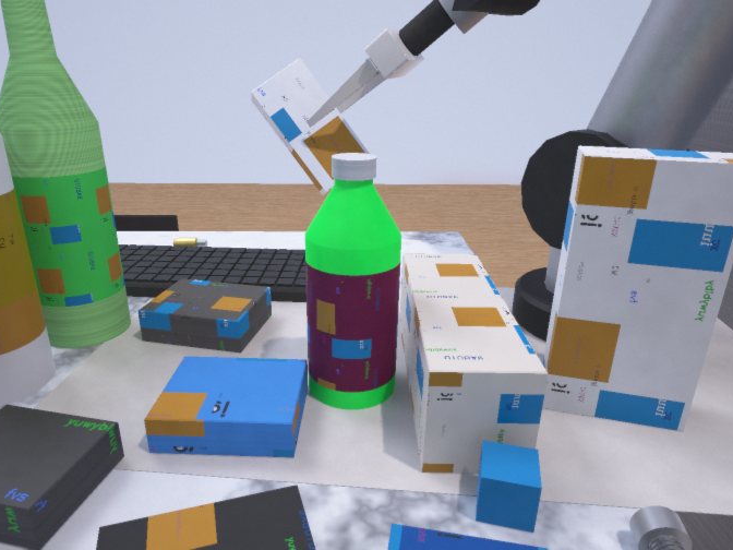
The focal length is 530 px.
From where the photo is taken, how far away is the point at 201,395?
35.4 centimetres

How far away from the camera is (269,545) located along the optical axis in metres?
0.23

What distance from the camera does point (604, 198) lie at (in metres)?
0.33

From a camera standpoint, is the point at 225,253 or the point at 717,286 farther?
the point at 225,253

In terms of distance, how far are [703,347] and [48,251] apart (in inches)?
19.13

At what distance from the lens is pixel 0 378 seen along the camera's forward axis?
0.38m

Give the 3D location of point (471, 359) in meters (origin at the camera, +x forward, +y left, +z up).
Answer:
(0.315, -0.062, -0.050)

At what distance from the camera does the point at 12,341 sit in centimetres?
37.7

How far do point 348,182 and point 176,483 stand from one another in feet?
0.70

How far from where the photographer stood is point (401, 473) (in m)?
0.33

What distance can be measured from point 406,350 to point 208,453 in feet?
0.58

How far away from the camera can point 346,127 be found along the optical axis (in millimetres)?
807

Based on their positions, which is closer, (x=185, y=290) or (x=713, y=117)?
(x=185, y=290)

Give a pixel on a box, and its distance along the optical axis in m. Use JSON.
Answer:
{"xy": [14, 476], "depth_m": 0.281}

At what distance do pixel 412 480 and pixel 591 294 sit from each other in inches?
6.59

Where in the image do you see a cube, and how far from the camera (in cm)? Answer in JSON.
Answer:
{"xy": [508, 486], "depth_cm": 28.3}

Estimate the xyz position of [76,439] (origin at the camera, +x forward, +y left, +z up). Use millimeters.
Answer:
(309, 170, -97)

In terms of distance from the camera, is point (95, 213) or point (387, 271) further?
point (95, 213)

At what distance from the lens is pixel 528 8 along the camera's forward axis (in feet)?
2.29
